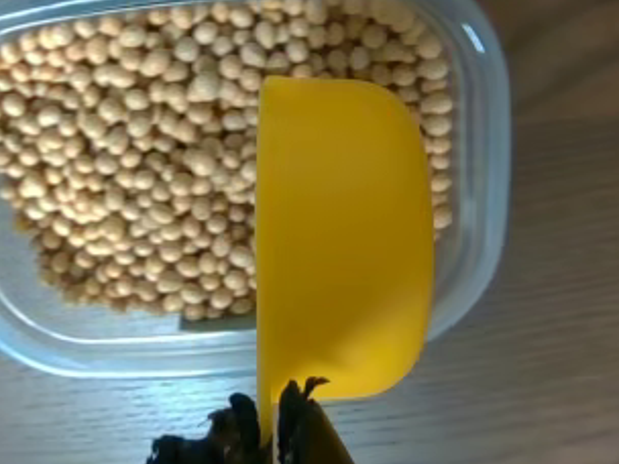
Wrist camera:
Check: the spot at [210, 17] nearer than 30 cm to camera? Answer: Yes.
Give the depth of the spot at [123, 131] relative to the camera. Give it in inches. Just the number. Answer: 7.3
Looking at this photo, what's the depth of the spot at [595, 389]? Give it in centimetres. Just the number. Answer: 30.6
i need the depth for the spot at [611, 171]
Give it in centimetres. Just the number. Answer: 26.0
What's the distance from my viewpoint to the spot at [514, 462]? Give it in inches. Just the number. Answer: 12.7
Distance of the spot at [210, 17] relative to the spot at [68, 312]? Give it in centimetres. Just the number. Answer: 10.3
